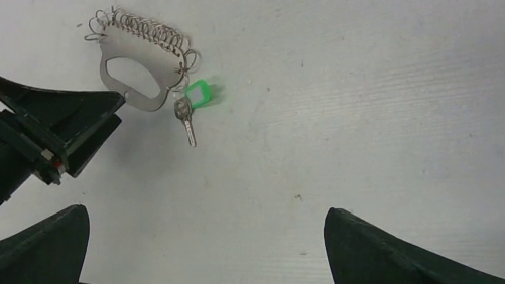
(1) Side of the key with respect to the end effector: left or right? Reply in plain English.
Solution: Horizontally, the key is offset from the gripper to the left.
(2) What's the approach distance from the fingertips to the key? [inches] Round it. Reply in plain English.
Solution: In the gripper's forward direction, the gap from the tips to the key measures 9 inches.
